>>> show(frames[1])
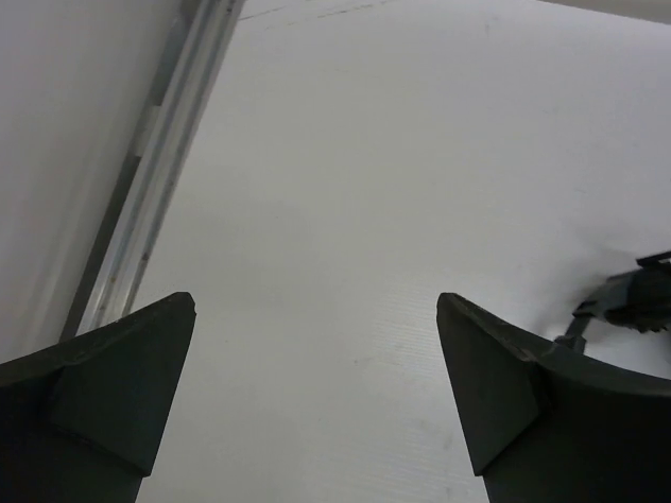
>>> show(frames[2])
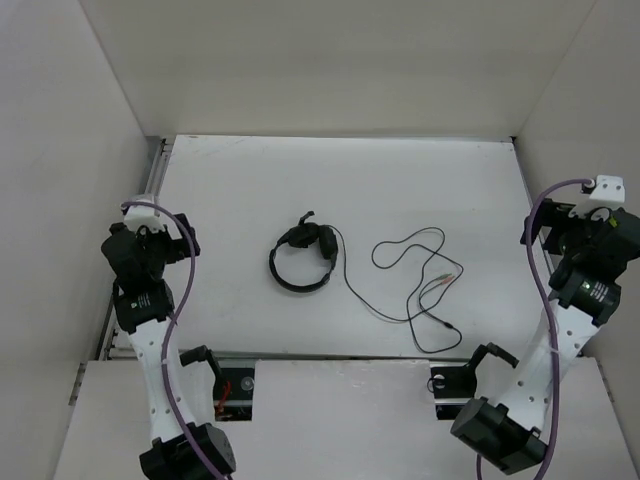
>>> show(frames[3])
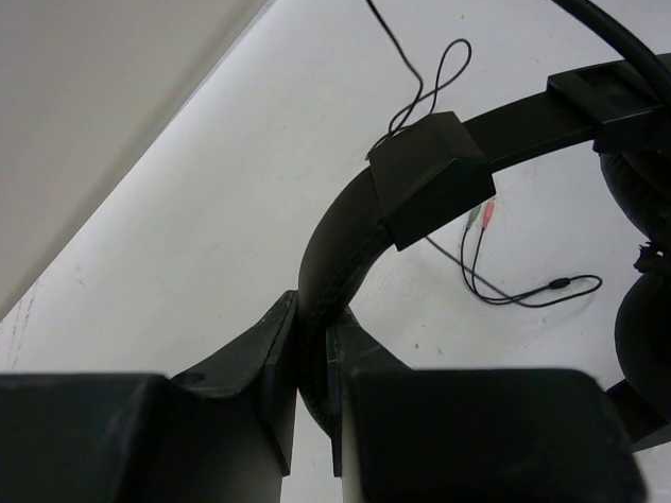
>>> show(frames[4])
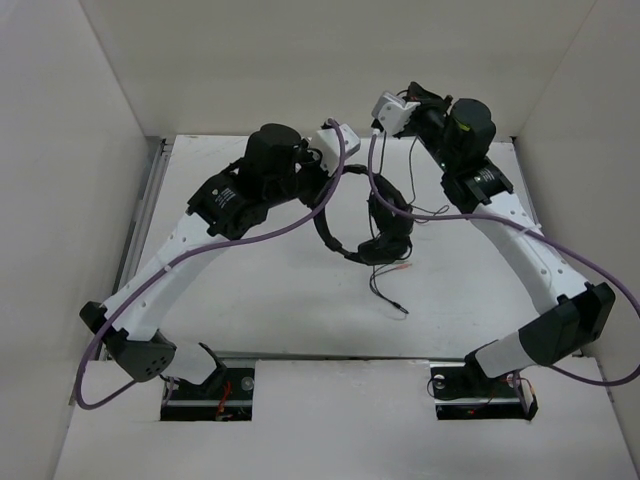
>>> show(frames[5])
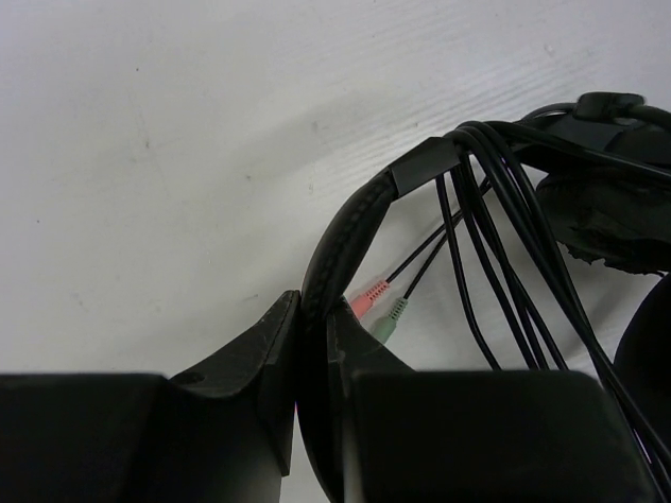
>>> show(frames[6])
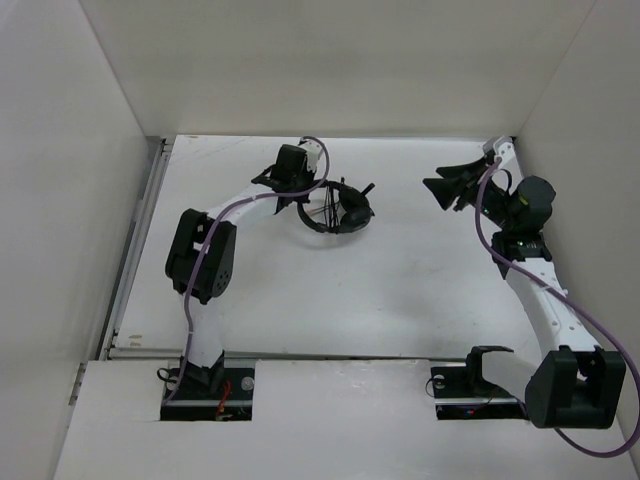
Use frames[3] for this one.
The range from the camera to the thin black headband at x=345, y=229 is 10.5 centimetres.
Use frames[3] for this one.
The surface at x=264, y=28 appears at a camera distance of 64.5 centimetres.
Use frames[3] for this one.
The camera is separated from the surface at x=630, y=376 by 16.5 centimetres.
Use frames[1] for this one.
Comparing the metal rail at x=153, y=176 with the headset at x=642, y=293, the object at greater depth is the metal rail.
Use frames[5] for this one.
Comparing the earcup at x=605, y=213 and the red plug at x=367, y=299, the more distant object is the red plug.
